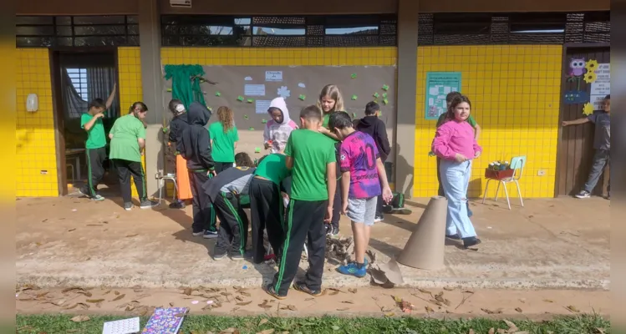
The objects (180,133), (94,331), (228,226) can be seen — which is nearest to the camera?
(94,331)

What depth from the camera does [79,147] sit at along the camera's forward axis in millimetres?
8648

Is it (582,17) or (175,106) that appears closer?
(175,106)

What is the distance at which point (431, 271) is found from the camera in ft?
14.4

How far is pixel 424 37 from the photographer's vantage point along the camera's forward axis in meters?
7.49

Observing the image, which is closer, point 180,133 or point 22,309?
point 22,309

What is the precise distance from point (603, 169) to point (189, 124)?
709cm

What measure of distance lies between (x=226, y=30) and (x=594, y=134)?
22.3 feet

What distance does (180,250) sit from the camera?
5105 mm

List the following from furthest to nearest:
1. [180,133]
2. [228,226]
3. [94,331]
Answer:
1. [180,133]
2. [228,226]
3. [94,331]

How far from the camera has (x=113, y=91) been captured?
7809mm

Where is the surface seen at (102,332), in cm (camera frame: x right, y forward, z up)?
(-162, 332, -128)

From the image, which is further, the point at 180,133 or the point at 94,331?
the point at 180,133

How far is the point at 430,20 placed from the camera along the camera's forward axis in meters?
7.45

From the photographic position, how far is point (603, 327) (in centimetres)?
339

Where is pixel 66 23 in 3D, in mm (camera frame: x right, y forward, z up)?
(-4357, 7602, 2533)

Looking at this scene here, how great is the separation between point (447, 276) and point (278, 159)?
205 cm

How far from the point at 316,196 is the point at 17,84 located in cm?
696

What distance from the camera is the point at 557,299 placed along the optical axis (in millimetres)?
3939

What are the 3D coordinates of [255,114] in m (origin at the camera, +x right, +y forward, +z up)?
(-1.03, 7.72, 0.94)

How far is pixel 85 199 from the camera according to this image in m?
7.68

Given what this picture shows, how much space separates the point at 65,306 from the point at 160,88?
4.63 m

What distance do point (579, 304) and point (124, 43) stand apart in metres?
7.63
